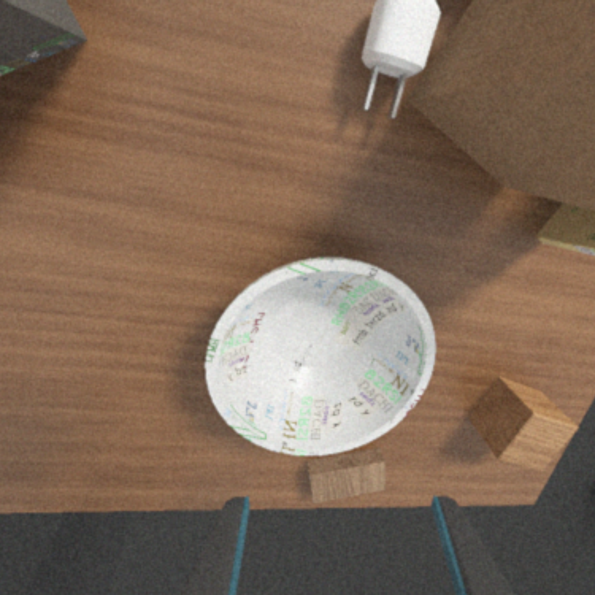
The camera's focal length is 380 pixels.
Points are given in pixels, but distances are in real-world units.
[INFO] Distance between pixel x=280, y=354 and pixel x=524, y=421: 15.6 cm
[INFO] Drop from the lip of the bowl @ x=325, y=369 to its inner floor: 3.8 cm
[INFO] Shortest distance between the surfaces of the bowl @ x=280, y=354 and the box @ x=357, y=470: 5.7 cm
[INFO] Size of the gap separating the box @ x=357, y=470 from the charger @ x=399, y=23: 21.4 cm
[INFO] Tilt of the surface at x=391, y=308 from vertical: 35°
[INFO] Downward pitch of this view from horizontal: 65°
